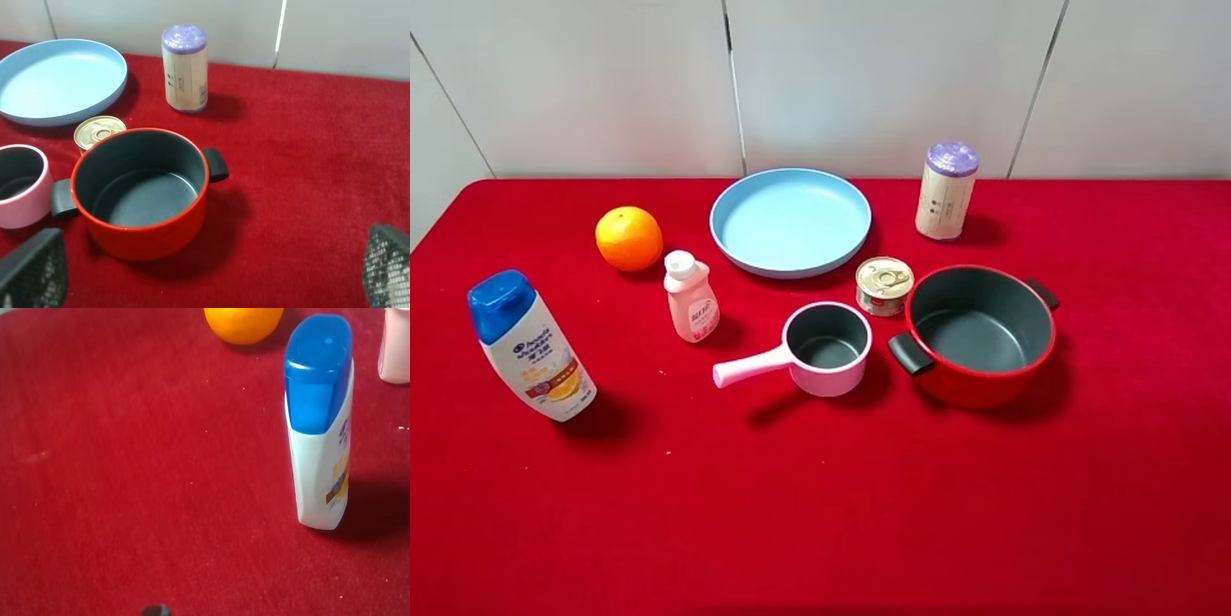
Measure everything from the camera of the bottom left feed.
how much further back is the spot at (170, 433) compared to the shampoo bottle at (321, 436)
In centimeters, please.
16.0 centimetres
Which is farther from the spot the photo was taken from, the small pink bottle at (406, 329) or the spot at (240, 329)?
The spot at (240, 329)
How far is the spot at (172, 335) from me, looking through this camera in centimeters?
50.3 centimetres
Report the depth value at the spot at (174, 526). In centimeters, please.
38.6 centimetres
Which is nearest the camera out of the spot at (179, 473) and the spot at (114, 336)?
The spot at (179, 473)
